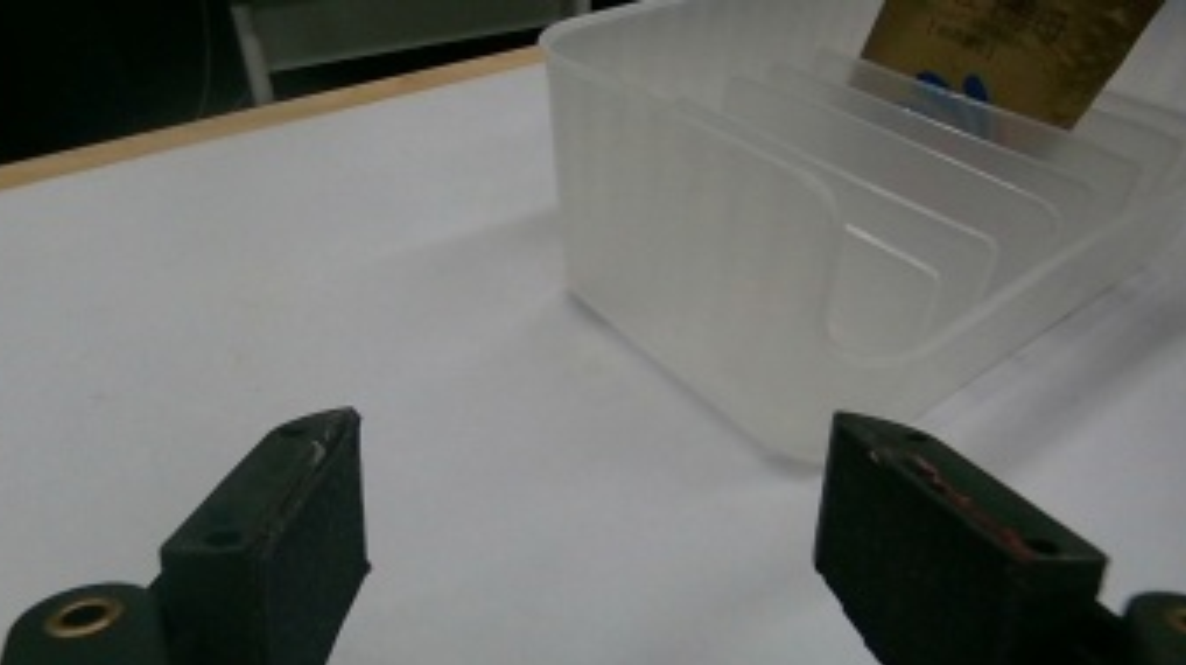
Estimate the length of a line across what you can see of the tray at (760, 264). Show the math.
True size: about 22.4 cm
Opposite edges: (565, 231), (1173, 231)
Size in pixels = 1173 - 565 = 608 px
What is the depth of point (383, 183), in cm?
35.6
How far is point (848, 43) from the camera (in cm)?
31.9
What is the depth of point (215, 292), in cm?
29.7
